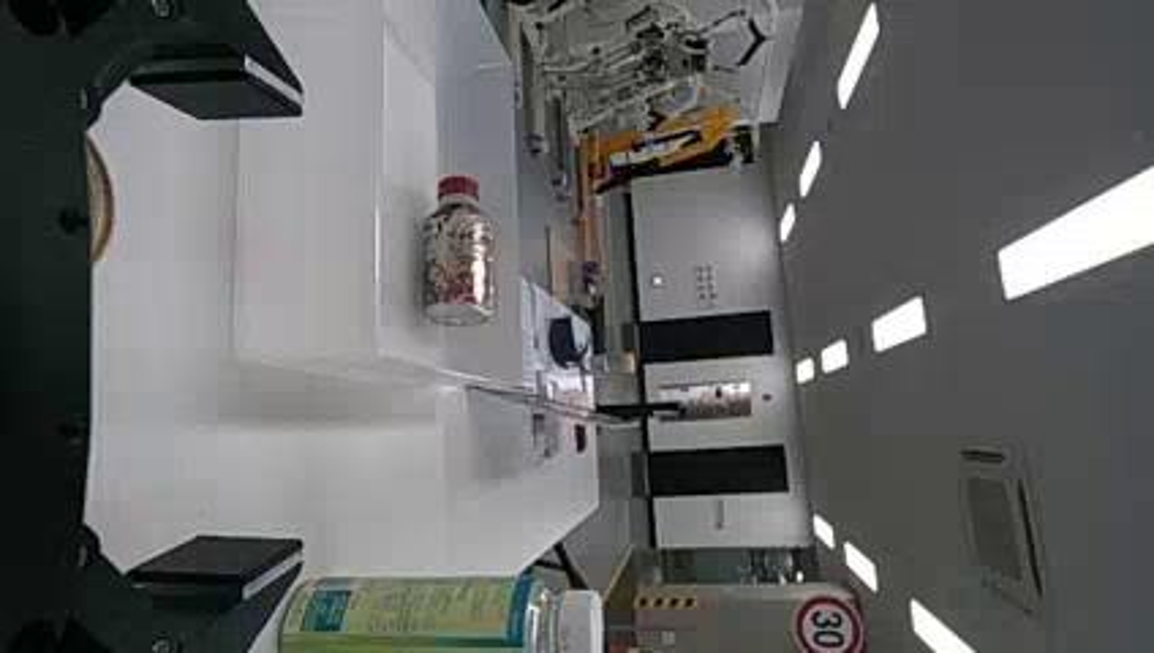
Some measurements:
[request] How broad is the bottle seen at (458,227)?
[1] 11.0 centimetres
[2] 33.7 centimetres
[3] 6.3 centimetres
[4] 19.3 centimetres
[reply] 3
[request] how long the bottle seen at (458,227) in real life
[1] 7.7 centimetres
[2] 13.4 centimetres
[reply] 2
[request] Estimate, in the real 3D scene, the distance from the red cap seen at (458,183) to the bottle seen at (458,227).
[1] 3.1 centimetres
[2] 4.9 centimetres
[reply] 2
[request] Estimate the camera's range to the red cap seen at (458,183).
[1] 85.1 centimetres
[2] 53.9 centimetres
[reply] 2
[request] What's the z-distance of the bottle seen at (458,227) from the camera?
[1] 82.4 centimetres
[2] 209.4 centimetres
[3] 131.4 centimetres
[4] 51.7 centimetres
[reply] 4
